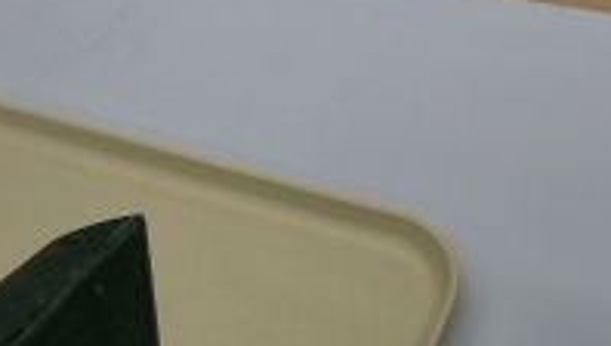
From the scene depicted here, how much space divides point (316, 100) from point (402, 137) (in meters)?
0.05

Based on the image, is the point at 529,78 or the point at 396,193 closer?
the point at 396,193

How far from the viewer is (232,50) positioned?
0.38 metres

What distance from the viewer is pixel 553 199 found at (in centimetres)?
26.7

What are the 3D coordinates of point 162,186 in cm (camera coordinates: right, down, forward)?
(-5.9, 0.6, 29.4)

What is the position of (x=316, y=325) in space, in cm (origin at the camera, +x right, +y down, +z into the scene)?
(0.4, 5.2, 22.9)

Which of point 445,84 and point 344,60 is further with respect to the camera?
point 344,60

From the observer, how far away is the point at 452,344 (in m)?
0.22

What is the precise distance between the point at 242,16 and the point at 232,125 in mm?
109

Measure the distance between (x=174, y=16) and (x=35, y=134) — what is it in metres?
0.13

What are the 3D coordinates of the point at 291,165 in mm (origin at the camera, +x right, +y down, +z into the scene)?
(-5, -3, 300)

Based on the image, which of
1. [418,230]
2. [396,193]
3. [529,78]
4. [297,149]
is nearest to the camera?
[418,230]

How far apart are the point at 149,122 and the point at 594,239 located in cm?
21.2

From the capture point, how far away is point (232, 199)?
0.925 feet

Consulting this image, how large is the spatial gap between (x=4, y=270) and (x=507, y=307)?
18.6cm

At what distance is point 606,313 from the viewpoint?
0.22 m

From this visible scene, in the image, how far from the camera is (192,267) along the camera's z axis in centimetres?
25.7

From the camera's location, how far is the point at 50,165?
1.027 ft

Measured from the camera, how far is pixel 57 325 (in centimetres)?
7.1

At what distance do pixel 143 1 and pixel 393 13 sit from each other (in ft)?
0.52

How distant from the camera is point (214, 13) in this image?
0.42m

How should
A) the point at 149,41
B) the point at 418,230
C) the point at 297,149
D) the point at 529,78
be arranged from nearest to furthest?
the point at 418,230 → the point at 297,149 → the point at 529,78 → the point at 149,41

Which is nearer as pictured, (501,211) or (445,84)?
(501,211)
